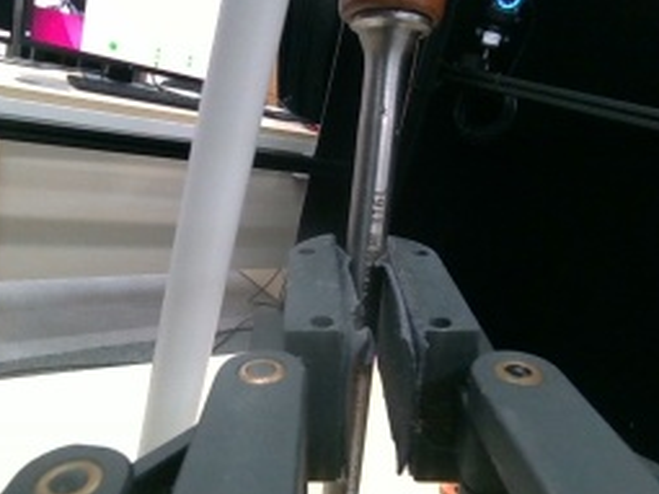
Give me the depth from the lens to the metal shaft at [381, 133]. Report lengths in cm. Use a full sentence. From the lens, the metal shaft at [381, 133] is about 10.6 centimeters away.
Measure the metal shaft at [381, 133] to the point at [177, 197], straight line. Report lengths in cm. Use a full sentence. A string stretched from the metal shaft at [381, 133] to the point at [177, 197] would measure 157.1 centimeters.
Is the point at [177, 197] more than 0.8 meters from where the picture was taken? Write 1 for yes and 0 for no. 1
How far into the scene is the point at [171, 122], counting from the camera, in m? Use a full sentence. In this image, the depth of the point at [171, 122] is roughly 1.472 meters.
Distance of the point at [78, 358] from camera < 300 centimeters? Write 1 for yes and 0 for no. 1
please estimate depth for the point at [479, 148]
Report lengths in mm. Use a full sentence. The point at [479, 148] lies at roughly 1438 millimeters from the camera.
